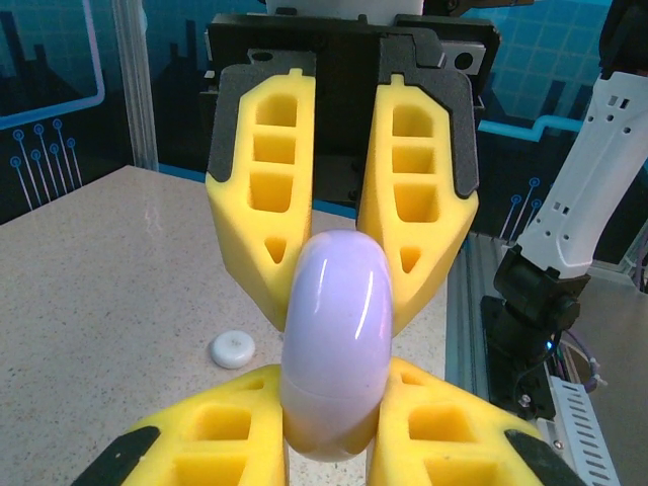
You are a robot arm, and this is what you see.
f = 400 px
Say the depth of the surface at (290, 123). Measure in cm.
approx. 10.9 centimetres
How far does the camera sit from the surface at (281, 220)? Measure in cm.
approx. 9.0 centimetres
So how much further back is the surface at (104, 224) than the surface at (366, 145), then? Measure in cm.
approx. 51.1 centimetres
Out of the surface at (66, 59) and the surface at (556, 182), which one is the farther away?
the surface at (66, 59)
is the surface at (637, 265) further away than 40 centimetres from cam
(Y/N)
Y
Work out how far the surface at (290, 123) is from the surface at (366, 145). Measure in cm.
approx. 4.6 centimetres
